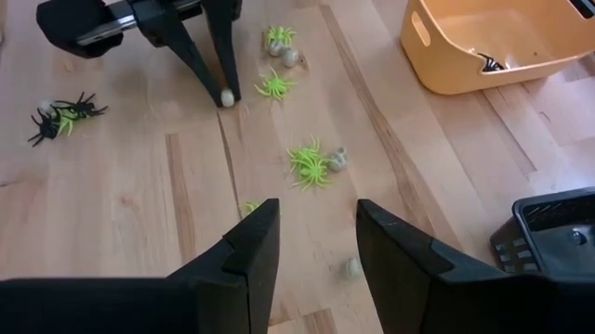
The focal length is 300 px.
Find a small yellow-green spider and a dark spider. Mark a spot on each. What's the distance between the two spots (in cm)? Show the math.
Small yellow-green spider: at (275, 84), depth ≈ 25.9 cm
Dark spider: at (48, 125), depth ≈ 23.6 cm
Gap across the image ≈ 18.2 cm
Depth gap = 25.9 − 23.6 = 2.3 cm
Straight-line distance = √(gap across the image² + depth gap²) = √(18.2² + 2.3²) = 18.3 cm
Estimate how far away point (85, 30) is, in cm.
19.8
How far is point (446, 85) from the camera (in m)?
0.244
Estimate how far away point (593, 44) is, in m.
0.237
